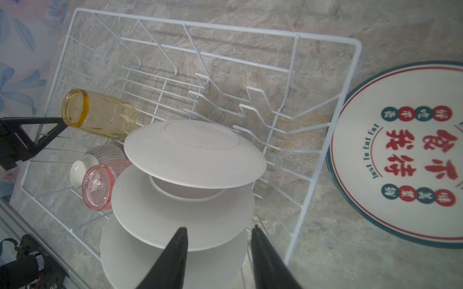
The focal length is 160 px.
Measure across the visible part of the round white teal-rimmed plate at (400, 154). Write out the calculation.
True size ≈ 18.9 cm
Edge pixels: (394, 68), (394, 234)
Size in pixels = 234 - 68 = 166 px
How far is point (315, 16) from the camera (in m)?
0.268
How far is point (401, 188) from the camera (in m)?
0.205
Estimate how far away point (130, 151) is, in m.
0.154
